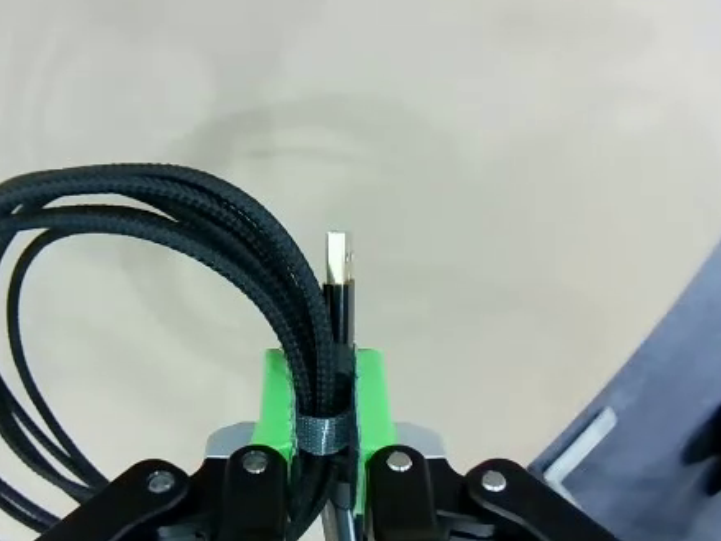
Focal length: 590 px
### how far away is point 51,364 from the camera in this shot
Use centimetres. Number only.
26.3

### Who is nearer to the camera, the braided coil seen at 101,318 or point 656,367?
braided coil seen at 101,318

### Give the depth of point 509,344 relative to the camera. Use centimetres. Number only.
30.9

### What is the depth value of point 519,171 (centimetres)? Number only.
28.4

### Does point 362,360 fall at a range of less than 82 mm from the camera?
nope

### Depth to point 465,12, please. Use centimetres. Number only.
25.8

